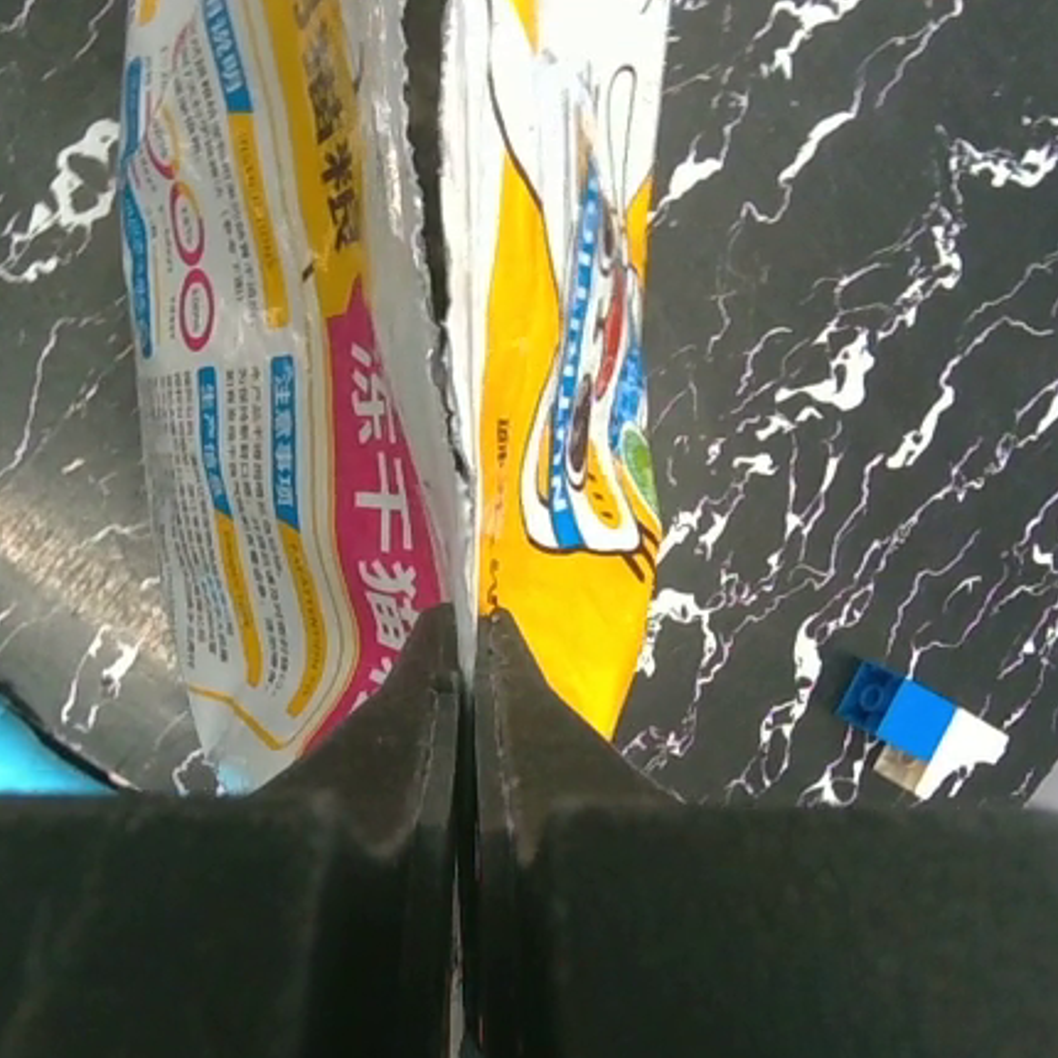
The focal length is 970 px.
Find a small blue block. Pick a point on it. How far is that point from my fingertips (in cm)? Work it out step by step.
Where the fingertips would meet: at (471, 633), depth ≈ 14.9 cm
Small blue block: at (914, 727), depth ≈ 46.9 cm
Forward = object depth − fingertip depth = 46.9 − 14.9 = 32.0 cm
Right of the fingertips ≈ 21.3 cm
Down from the fingertips ≈ 8.9 cm
Total distance = √(forward² + right² + down²) = √(32.0² + 21.3² + 8.9²) = 39.5 cm
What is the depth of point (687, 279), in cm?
43.7
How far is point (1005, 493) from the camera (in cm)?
50.5
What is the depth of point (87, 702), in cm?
38.9
